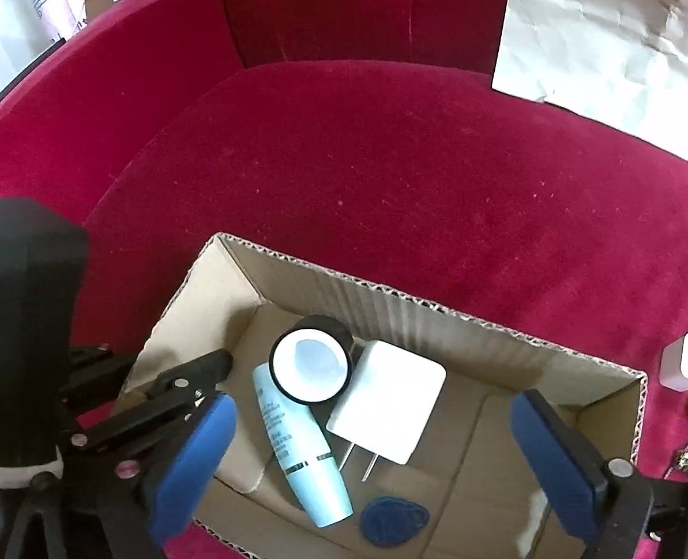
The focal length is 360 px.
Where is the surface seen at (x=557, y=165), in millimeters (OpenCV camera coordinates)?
(165, -92, 231)

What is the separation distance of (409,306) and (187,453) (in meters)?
0.09

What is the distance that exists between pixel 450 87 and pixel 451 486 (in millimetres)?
337

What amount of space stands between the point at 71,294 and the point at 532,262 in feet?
0.74

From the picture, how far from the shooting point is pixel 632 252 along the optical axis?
7.22 inches

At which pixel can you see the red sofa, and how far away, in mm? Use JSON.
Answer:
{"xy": [440, 182], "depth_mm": 242}

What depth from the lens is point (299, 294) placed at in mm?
180

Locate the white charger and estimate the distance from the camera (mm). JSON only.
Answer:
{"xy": [387, 401], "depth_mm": 151}

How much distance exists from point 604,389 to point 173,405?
0.615 feet

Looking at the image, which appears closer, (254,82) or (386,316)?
(386,316)

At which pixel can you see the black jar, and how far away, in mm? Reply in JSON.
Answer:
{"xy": [312, 366], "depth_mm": 152}

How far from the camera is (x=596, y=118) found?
0.25 meters

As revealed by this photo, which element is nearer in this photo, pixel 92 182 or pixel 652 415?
pixel 652 415

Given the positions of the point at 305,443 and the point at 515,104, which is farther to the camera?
the point at 515,104

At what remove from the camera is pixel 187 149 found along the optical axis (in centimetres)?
33.6

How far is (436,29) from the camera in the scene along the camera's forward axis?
1.037 ft

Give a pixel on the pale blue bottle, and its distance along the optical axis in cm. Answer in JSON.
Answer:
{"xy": [299, 447], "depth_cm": 15.0}

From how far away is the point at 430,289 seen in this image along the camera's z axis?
20.3 cm

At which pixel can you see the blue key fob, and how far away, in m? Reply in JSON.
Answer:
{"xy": [395, 522], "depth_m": 0.141}

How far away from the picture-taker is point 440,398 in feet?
0.56

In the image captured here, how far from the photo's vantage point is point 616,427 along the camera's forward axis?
0.10 m

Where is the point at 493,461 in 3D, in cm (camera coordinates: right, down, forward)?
(7.3, 9.1, 14.8)

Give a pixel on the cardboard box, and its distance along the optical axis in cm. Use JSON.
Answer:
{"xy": [602, 372], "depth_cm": 10.5}
